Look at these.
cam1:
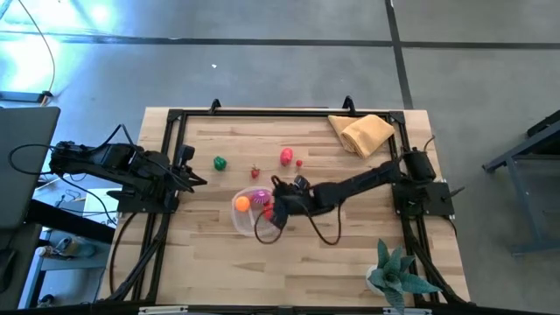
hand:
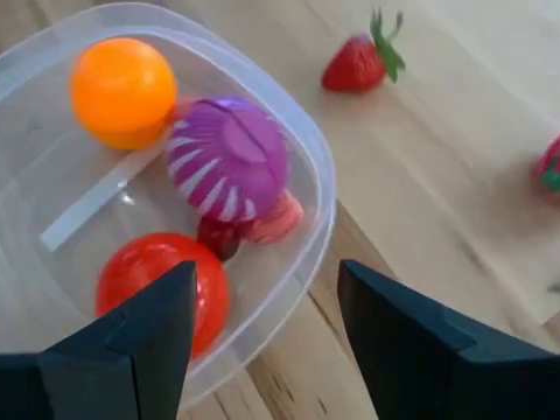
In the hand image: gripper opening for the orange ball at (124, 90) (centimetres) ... 5.0
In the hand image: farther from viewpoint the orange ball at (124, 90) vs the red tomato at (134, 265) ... orange ball
